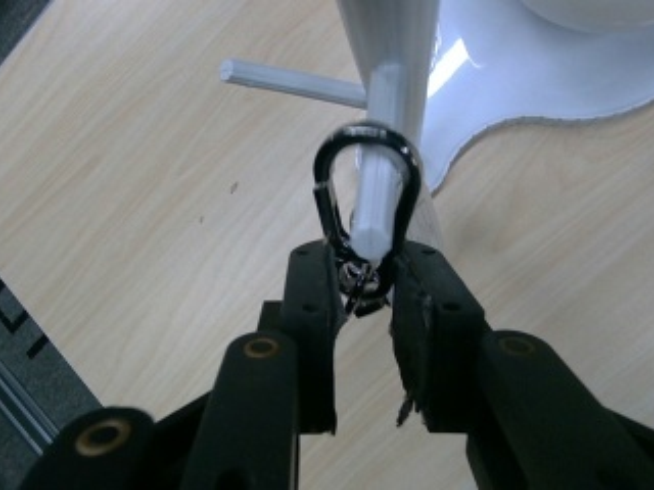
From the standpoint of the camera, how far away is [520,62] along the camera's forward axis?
0.264 m

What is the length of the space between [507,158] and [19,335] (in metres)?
1.187

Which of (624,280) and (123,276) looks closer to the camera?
(624,280)

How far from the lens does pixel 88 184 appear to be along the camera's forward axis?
32.7 cm

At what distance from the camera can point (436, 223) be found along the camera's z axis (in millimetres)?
282

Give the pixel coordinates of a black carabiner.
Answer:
[328, 192]

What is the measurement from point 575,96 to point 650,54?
0.150 ft

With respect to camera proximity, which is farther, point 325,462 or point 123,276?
point 123,276

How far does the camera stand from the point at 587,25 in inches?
8.78

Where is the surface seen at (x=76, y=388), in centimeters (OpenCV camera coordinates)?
(-58.8, 33.9, 102.9)

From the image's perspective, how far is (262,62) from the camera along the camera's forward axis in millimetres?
304

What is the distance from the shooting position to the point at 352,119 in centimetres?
29.5

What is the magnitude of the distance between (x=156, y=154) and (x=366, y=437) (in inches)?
9.69

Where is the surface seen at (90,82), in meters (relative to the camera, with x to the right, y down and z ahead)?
(-0.176, -0.121, 0.326)

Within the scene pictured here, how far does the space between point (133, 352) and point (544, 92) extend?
0.324 m

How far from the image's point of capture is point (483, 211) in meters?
0.280

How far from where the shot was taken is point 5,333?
1.060 meters

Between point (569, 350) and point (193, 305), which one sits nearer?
point (569, 350)
